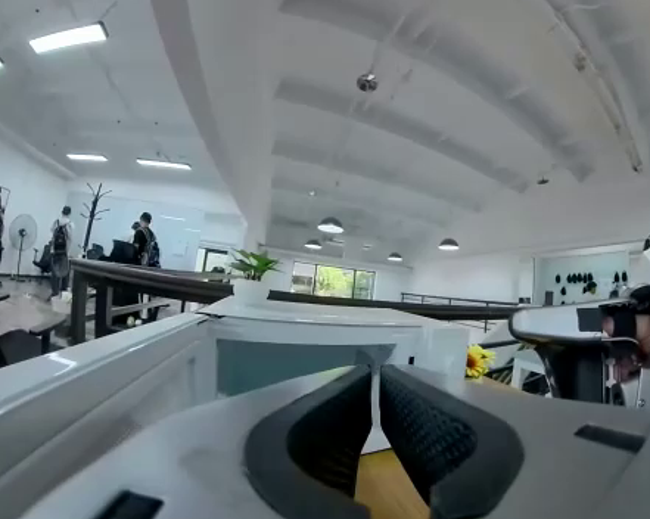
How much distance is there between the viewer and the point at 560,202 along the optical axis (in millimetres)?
3155

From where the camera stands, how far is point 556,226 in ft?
10.779

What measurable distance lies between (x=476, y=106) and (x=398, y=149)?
157.1cm

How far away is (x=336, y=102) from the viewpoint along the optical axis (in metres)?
2.929

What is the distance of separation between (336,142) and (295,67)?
5.136 feet

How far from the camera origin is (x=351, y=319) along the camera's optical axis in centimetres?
36.5

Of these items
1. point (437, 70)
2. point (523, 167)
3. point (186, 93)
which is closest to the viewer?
point (186, 93)

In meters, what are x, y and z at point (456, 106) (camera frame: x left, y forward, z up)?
(-1.757, 2.405, 2.191)

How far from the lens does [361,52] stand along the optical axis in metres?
2.006

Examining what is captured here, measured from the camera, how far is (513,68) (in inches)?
58.02

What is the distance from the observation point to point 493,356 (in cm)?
51.2

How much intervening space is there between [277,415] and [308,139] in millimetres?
4372

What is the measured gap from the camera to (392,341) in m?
0.342

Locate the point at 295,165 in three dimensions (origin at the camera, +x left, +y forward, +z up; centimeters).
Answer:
(65.2, 447.8, 193.5)

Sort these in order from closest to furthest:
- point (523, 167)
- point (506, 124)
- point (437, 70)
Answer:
point (437, 70), point (506, 124), point (523, 167)

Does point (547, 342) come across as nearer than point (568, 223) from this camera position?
Yes

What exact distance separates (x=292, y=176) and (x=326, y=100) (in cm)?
208.4

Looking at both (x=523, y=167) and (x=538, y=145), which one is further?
(x=523, y=167)

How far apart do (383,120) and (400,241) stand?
3.931 meters

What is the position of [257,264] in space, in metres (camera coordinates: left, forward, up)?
(0.114, 0.376, -0.009)

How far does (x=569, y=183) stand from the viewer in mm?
2821

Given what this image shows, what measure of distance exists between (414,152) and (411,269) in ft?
11.870

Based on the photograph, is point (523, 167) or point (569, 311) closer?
point (569, 311)
